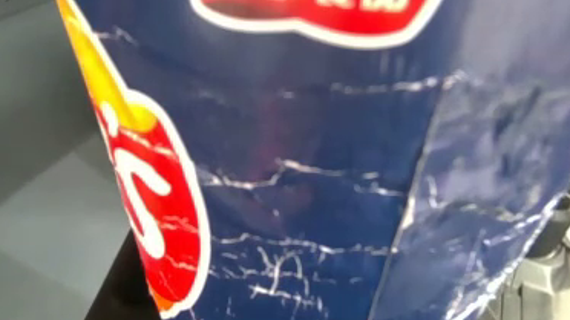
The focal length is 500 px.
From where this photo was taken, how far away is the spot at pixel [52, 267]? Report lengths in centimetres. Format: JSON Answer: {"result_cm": 28}
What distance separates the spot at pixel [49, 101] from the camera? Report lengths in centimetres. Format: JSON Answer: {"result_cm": 39}
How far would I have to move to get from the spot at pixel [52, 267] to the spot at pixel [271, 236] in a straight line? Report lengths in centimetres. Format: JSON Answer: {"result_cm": 27}
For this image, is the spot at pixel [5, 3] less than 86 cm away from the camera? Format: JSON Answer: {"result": true}
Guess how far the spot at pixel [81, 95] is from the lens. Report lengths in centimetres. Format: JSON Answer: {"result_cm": 41}
